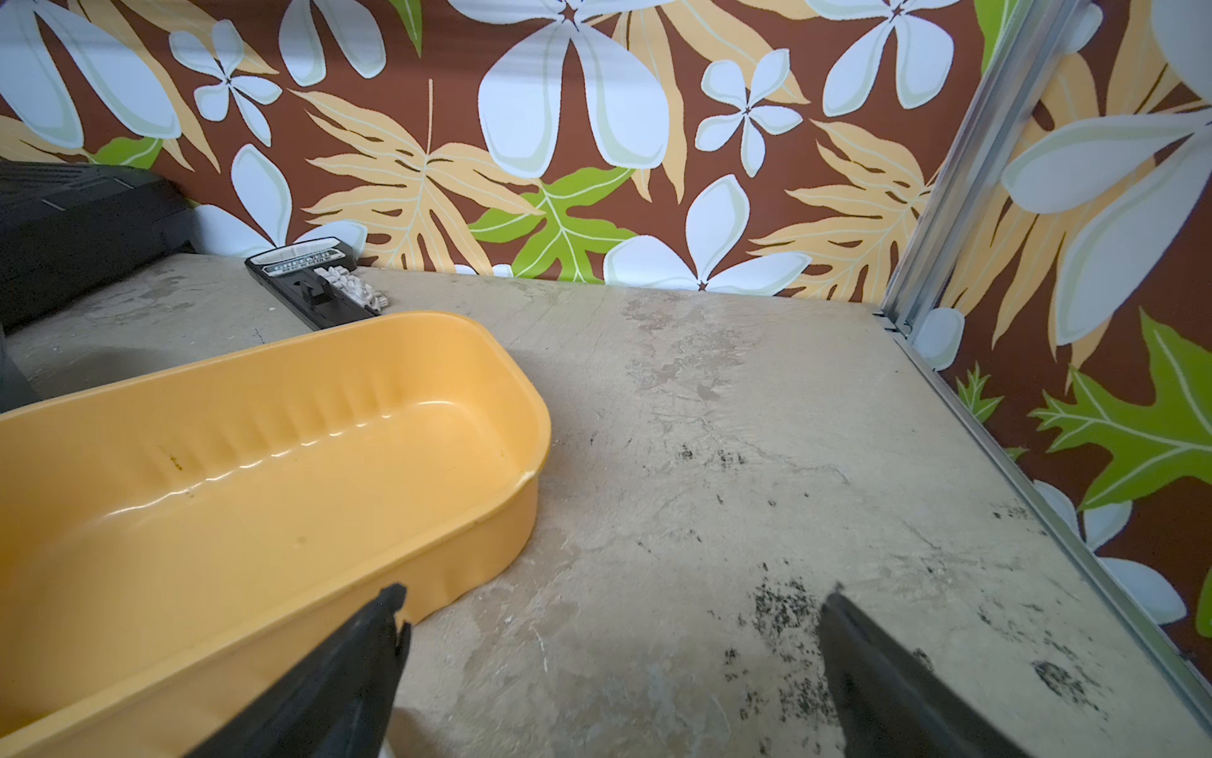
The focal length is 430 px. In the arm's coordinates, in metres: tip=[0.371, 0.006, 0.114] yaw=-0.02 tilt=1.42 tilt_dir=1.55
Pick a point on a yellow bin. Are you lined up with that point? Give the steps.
Yellow bin: pixel (262, 460)
Spot straight below the gripper: below the picture
Gap right in the picture ≈ -0.199 m
Gap up in the picture ≈ 0.128 m
Picture right, in the arm's axes = (cos(yaw), sin(yaw)) = (cos(-0.02), sin(-0.02)) = (1.000, -0.020)
Picture up, in the arm's axes = (-sin(yaw), cos(yaw)) = (0.020, 1.000)
Move = gap right × picture right + gap up × picture up = -0.199 × (1.000, -0.020) + 0.128 × (0.020, 1.000) = (-0.196, 0.132) m
Target = tip + move = (0.371, 0.006) + (-0.196, 0.132) = (0.175, 0.138) m
Length of the move = √((-0.196)² + 0.132²) = 0.236 m
Lined up (within 0.02 m)? 0.236 ≥ 0.02, so no
